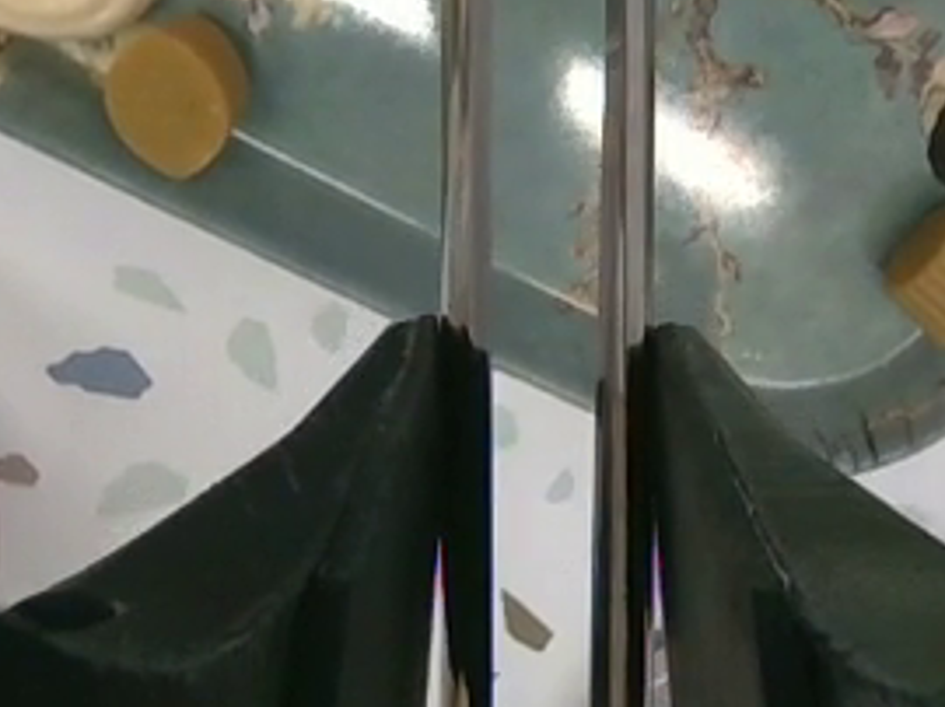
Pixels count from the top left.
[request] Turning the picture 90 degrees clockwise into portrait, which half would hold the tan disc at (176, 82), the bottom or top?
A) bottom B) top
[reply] B) top
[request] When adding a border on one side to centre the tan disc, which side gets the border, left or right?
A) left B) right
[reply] A) left
